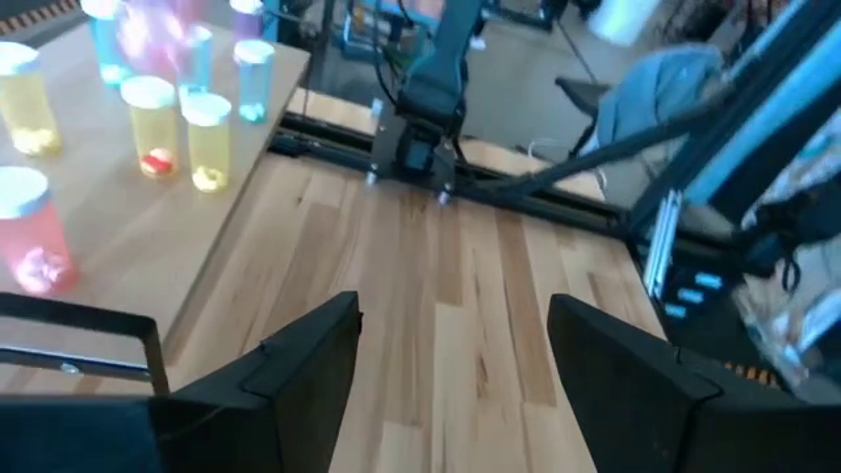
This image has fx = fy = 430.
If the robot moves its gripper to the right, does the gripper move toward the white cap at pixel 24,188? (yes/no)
No
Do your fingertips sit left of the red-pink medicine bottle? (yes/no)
No
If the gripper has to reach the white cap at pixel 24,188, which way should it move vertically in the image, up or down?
up
